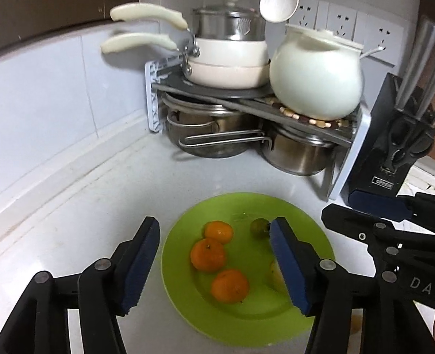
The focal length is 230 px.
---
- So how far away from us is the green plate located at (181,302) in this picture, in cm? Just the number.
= 21.3
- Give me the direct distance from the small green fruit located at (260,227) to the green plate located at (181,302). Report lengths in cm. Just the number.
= 14.2
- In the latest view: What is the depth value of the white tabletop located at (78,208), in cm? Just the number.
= 31.6
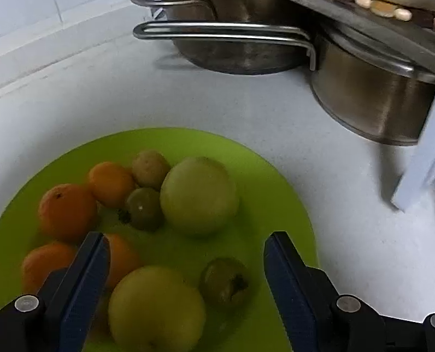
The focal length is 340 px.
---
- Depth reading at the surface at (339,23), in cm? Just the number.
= 23.5
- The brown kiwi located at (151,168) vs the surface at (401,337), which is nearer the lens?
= surface at (401,337)
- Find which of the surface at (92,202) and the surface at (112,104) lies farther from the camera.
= surface at (112,104)
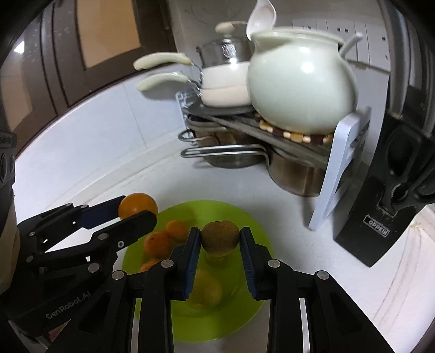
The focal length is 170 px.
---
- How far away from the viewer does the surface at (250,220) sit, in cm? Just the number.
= 24.0
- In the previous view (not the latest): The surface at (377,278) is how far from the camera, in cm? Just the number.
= 19.7
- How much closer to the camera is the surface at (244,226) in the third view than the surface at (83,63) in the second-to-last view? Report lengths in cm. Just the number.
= 15.5
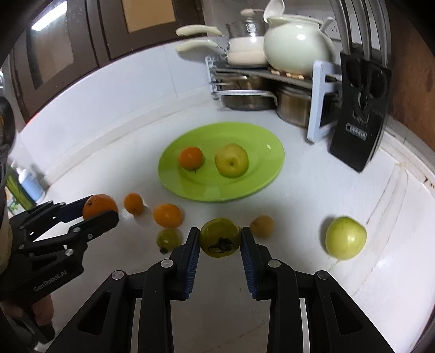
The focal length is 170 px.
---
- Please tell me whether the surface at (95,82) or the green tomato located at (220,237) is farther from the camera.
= surface at (95,82)
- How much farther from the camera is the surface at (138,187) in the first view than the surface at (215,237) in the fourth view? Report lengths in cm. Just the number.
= 25.7
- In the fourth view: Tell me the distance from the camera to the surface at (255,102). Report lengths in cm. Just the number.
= 41.4
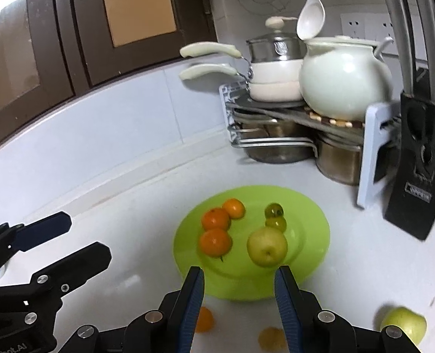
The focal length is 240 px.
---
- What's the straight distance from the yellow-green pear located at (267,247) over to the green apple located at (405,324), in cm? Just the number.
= 17.7
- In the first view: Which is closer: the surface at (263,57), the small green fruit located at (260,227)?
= small green fruit located at (260,227)
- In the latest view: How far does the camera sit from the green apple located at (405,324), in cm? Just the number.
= 12.5
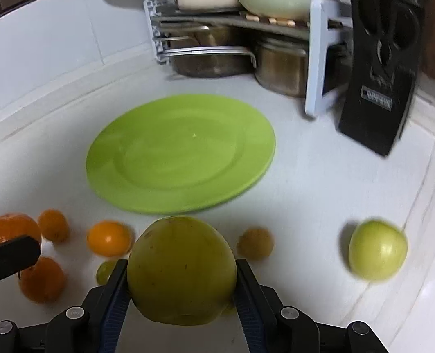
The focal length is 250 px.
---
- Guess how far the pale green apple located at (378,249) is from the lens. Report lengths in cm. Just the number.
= 14.7
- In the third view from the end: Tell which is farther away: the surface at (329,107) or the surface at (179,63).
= surface at (179,63)
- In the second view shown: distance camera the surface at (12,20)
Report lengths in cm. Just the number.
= 34.4
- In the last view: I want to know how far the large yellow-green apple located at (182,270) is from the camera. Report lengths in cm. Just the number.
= 8.7
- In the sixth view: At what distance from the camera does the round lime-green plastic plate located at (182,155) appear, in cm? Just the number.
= 28.6
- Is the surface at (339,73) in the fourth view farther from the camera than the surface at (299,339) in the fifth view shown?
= yes
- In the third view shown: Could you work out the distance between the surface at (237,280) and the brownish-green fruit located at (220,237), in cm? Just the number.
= 11.7
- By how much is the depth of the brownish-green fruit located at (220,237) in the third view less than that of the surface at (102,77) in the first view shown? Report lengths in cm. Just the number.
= 22.7
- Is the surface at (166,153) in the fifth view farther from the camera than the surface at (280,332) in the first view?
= yes
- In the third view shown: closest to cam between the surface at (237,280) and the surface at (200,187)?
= surface at (237,280)
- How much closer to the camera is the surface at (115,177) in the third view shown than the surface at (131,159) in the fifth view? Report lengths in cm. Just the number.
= 14.8
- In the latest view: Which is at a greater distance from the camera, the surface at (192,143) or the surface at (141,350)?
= surface at (192,143)
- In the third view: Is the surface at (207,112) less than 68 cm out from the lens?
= yes
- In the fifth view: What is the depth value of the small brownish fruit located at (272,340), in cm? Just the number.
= 17.7
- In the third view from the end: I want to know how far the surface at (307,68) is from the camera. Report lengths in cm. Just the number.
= 21.8
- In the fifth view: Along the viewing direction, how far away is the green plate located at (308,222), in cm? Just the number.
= 31.5
